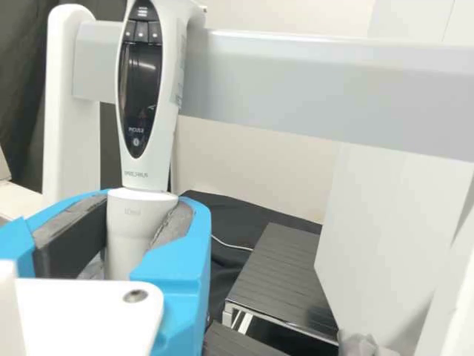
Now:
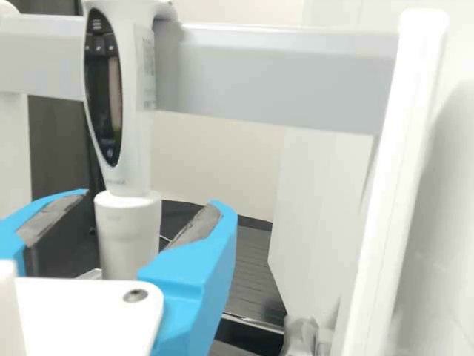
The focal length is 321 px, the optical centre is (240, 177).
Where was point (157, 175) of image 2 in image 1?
[197, 168]
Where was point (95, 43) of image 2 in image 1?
moved
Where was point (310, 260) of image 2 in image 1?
[369, 274]
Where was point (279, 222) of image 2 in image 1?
[329, 229]
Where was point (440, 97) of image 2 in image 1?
out of view
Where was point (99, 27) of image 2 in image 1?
moved
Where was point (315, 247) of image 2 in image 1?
[376, 261]
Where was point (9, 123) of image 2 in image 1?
[82, 128]
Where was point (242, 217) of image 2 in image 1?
[281, 214]
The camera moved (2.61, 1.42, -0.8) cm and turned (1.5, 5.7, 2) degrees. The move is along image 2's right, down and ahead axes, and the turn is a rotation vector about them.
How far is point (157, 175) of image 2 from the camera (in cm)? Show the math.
Same point in image 1: (197, 168)
Lens distortion: small
With the camera's turn undone = (197, 168) rotated by (-1.5, -5.7, -2) degrees = (164, 178)
Shift in x = 164 - 157 = 7 px, too small to triangulate
Depth ≈ 115.1 cm
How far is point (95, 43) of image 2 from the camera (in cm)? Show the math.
Same point in image 1: it moved, so can't triangulate
Depth ≈ 16.3 cm
